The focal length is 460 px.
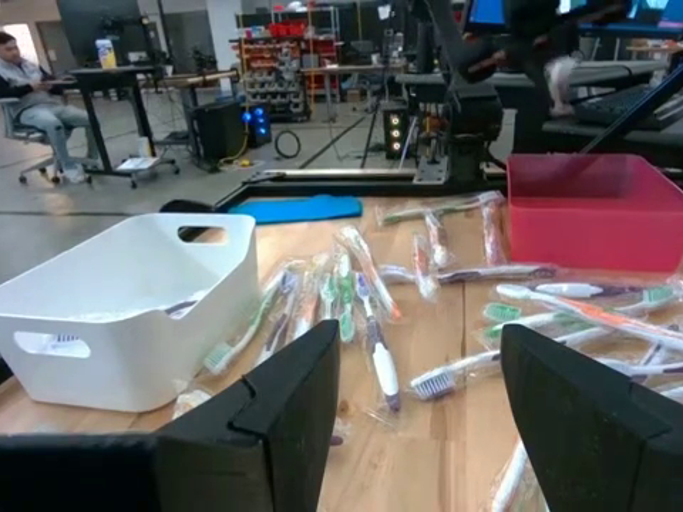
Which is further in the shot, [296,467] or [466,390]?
[466,390]

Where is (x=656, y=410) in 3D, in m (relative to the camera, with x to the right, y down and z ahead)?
(0.045, 0.022, 0.061)

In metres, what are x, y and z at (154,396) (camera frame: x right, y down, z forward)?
(-0.133, 0.101, 0.340)

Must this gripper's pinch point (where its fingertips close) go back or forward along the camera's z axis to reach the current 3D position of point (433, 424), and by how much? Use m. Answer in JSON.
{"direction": "forward", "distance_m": 0.199}

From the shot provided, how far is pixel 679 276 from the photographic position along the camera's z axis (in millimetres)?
457

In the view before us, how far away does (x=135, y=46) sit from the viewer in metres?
3.545

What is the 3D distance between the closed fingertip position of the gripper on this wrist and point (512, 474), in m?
0.200

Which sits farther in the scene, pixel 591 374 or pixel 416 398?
pixel 416 398

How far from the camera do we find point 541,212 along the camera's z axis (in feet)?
1.520

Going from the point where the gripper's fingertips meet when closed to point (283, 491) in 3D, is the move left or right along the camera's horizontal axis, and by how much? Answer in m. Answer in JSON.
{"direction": "left", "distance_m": 0.027}

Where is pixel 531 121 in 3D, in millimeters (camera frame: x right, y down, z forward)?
(474, -335, 1114)

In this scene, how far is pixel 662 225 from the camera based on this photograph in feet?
1.422

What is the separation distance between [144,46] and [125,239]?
3675 millimetres

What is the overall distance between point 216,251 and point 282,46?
3.925m

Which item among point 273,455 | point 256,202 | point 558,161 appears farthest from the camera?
point 256,202

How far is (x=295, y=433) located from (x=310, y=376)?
0.037 ft

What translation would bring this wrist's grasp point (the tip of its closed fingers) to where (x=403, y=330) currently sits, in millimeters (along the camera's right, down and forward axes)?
(37, 47, 301)

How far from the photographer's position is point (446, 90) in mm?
669

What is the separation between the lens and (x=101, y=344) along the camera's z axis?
314mm

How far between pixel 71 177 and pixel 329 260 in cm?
364.0

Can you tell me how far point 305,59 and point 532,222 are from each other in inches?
155.41

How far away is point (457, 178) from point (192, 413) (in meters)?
0.711

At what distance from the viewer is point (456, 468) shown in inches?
10.82

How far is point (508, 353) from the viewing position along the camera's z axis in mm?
98

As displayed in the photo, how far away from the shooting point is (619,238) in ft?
1.492

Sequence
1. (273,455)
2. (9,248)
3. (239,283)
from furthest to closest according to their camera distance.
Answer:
(9,248)
(239,283)
(273,455)

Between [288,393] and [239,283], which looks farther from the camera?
[239,283]
